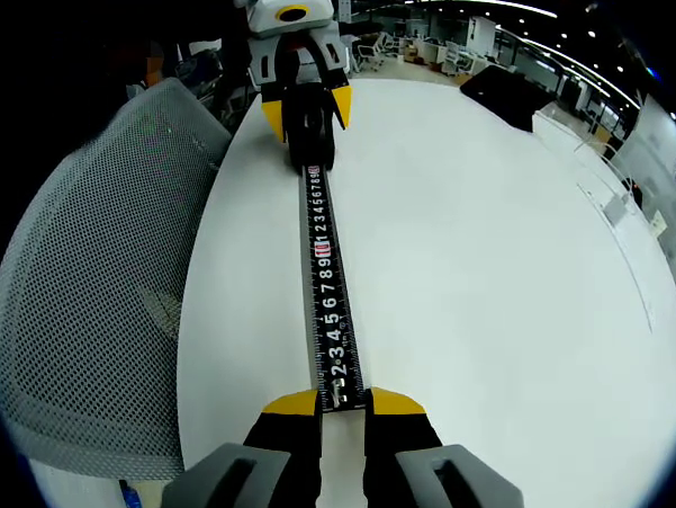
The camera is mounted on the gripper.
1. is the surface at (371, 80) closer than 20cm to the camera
no
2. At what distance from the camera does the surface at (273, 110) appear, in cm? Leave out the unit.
21.0
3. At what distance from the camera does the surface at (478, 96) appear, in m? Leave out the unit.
0.413
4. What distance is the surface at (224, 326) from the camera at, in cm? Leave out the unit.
14.8
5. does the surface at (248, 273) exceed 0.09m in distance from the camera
yes
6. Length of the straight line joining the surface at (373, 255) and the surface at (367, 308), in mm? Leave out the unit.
42
